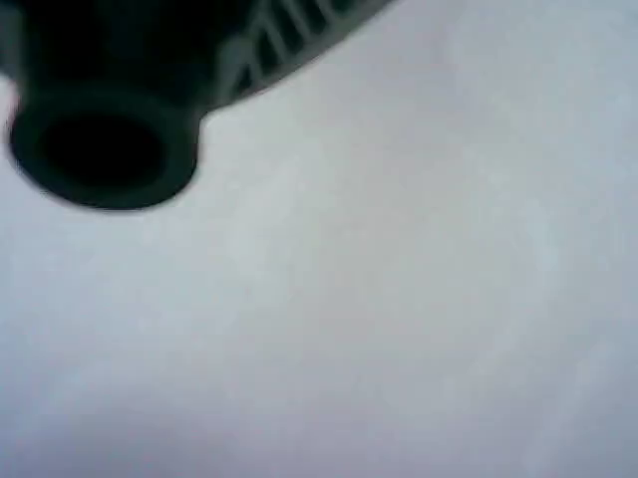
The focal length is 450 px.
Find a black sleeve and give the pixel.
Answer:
(100, 149)

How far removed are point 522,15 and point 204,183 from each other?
5.65 inches

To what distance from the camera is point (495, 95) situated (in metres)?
0.183

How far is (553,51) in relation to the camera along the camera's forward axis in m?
0.176

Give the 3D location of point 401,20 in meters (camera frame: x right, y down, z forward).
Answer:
(0.034, -0.081, 0.174)

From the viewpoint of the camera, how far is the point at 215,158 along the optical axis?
0.195 meters

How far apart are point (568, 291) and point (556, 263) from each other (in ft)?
0.054

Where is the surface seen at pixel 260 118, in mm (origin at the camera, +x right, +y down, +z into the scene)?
(-22, -47, 188)

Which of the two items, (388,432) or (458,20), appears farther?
(388,432)

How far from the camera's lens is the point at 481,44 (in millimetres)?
176

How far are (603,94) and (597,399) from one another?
0.154m

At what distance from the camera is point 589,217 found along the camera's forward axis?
0.654 ft

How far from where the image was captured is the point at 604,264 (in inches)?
8.14

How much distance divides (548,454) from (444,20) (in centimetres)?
22.9

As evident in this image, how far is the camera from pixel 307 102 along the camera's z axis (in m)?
0.186

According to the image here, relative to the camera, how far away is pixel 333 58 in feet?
0.588

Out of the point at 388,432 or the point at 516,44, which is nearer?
the point at 516,44
